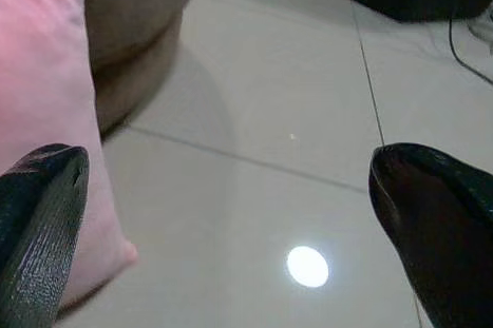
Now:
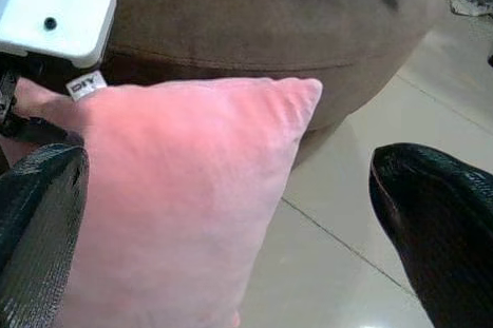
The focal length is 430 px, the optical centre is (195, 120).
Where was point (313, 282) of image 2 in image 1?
[194, 190]
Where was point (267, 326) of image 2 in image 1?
[162, 242]
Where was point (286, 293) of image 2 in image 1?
[172, 208]
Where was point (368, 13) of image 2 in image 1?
out of view
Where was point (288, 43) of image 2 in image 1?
out of view
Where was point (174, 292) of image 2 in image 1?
hidden
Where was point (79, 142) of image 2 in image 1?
out of view
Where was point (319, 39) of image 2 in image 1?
out of view
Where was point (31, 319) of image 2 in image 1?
on the gripper
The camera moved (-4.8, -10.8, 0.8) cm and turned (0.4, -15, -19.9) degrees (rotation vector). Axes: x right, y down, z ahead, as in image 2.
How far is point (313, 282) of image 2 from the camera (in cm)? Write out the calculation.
In image 1: (194, 190)
Lens distortion: small
Corrected for the turn = (194, 190) rotated by (-0.4, 15, 19.9) degrees = (281, 210)
Parallax in y = 210 − 282 = -72 px
Pixels from centre = 210 − 120 = 90 px
Depth = (focal length × move down − pixels from centre × move ahead) ÷ parallax = (430 × (-10.8) − 90 × 0.8) ÷ (-72) = (-4644 − 72) ÷ (-72) = -4716 ÷ (-72) = 65.5 cm
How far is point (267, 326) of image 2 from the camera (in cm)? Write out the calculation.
In image 1: (162, 242)
Lens distortion: small
Corrected for the turn = (162, 242) rotated by (-0.4, 15, 19.9) degrees = (233, 246)
Parallax in y = 246 − 326 = -80 px
Pixels from centre = 246 − 120 = 126 px
Depth = (focal length × move down − pixels from centre × move ahead) ÷ parallax = (430 × (-10.8) − 126 × 0.8) ÷ (-80) = (-4644 − 100.8) ÷ (-80) = -4744.8 ÷ (-80) = 59.3 cm
